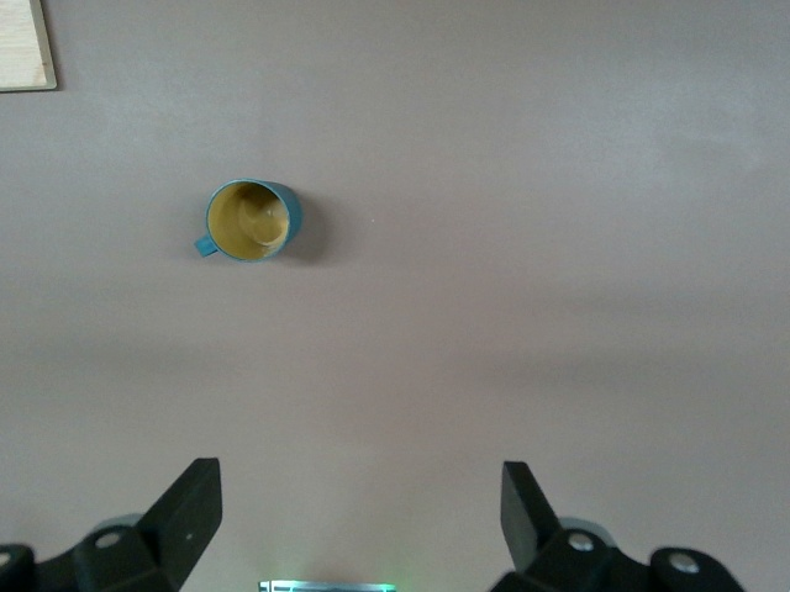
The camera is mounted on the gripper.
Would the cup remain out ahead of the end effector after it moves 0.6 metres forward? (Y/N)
N

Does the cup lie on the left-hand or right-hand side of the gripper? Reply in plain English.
Left, no doubt.

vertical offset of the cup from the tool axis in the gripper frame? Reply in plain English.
0.110 metres up relative to the gripper axis.

